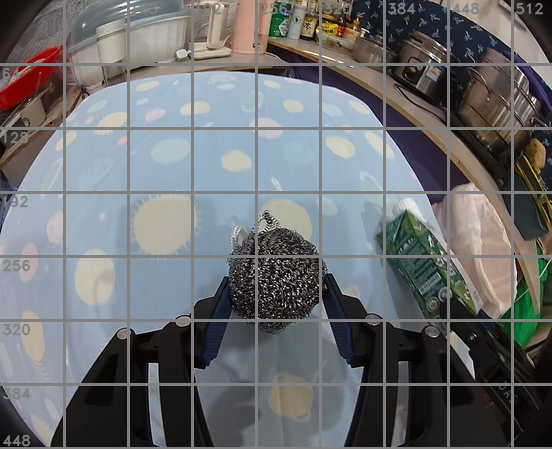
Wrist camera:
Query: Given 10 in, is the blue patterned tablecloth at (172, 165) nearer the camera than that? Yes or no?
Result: yes
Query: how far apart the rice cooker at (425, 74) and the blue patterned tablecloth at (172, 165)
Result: roughly 33.4 in
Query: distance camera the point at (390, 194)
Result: roughly 9.9 in
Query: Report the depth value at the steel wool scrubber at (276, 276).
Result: roughly 3.8 in
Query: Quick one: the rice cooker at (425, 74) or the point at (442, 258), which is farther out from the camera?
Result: the rice cooker at (425, 74)
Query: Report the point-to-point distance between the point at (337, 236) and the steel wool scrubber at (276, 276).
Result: roughly 4.6 in
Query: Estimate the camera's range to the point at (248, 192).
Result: roughly 8.0 in
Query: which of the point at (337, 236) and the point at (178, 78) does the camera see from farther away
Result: the point at (178, 78)
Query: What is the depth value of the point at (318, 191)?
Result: roughly 8.8 in
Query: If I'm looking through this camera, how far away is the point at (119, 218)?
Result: roughly 6.3 in
